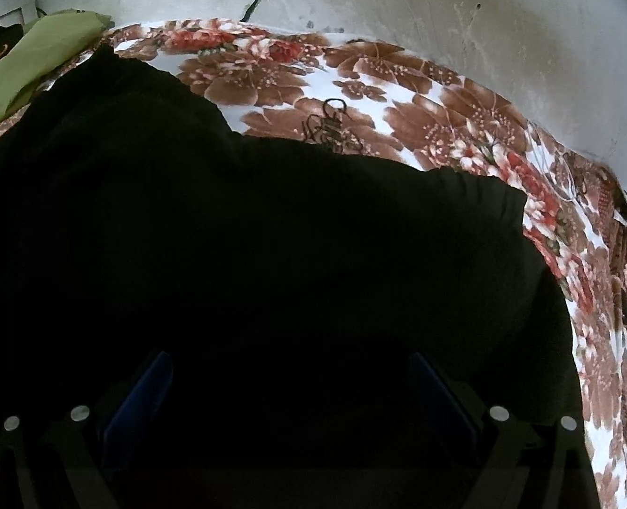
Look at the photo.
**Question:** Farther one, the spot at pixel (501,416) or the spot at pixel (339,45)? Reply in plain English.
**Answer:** Depth comparison of the spot at pixel (501,416) and the spot at pixel (339,45): the farther is the spot at pixel (339,45).

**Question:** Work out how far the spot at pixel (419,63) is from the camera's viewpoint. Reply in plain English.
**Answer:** In camera coordinates, the spot at pixel (419,63) has a depth of 446 mm.

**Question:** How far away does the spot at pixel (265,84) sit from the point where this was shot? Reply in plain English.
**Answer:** The spot at pixel (265,84) is at a depth of 374 mm.

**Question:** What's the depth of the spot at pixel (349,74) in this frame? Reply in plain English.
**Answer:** The camera depth at the spot at pixel (349,74) is 433 mm.

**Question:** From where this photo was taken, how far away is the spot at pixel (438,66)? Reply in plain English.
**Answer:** The distance between the lens and the spot at pixel (438,66) is 446 mm.

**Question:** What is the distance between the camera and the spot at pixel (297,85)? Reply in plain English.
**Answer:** The depth of the spot at pixel (297,85) is 390 mm.

